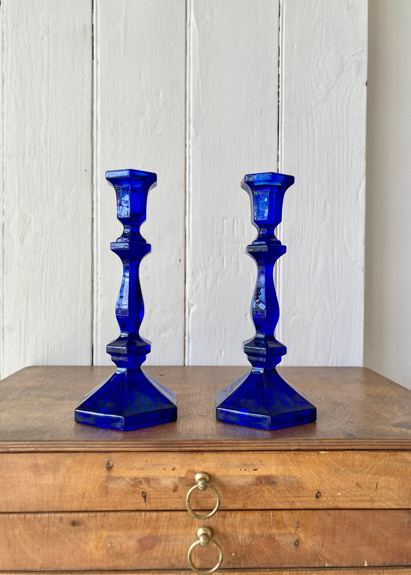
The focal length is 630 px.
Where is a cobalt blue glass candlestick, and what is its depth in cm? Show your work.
Position in the image: (130, 346)
Opposite edges: (128, 429), (132, 169)
Span in the image = √((132 - 128)² + (429 - 169)²) = 260 px
True span ≈ 24.8 cm
Distance = focal length · true span / span in the image = 630 · 24.8 / 260 = 60.1 cm
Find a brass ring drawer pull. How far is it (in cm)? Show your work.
Position in the image: (202, 487)
Opposite edges: (201, 471), (204, 518)
Span in the image = √((204 - 201)² + (518 - 471)²) = 47 px
True span ≈ 4.0 cm
Distance = focal length · true span / span in the image = 630 · 4.0 / 47 = 53.6 cm
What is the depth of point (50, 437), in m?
0.549
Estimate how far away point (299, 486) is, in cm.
55.0
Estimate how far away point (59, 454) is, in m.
0.542
